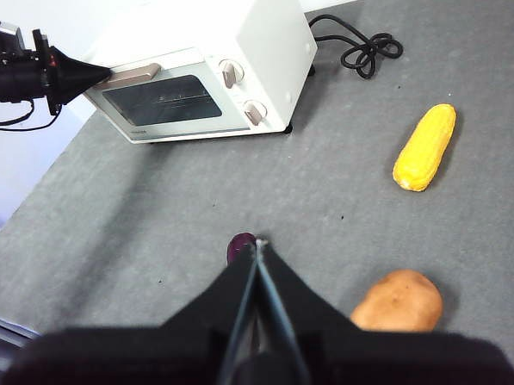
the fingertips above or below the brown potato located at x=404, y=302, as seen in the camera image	above
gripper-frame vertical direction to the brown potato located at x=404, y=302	down
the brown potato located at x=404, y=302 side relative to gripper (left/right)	right
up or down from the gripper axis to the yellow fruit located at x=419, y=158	down
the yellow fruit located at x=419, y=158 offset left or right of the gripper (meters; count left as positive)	-0.182
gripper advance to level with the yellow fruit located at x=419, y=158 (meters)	0.305
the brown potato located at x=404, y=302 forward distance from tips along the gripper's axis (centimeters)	16.7
